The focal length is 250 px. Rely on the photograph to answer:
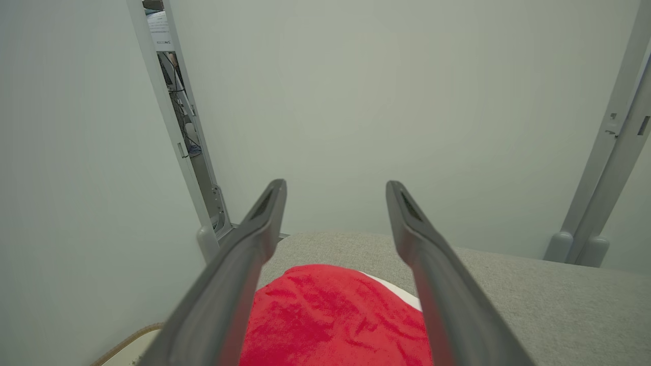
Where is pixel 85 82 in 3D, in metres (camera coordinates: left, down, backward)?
(0.387, -0.150, -0.380)

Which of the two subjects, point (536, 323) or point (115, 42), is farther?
point (115, 42)

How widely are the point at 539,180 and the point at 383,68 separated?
1.323 feet

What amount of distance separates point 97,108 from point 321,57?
0.43 metres

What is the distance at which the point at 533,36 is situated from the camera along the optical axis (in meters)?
0.41

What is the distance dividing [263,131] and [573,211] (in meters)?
0.76

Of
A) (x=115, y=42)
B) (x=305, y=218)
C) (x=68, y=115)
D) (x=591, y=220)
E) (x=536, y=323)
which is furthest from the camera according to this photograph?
(x=305, y=218)

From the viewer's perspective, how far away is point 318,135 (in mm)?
648

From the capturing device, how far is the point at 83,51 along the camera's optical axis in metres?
0.37

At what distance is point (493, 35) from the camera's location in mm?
436

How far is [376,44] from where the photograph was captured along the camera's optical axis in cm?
51.0

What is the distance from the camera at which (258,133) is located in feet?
2.34

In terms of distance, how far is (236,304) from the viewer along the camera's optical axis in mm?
63

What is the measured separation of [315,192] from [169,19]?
611 mm

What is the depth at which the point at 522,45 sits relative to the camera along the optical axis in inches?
16.78

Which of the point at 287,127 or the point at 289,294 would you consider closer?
the point at 289,294

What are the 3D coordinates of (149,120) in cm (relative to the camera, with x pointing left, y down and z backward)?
(34.5, -10.7, -47.6)
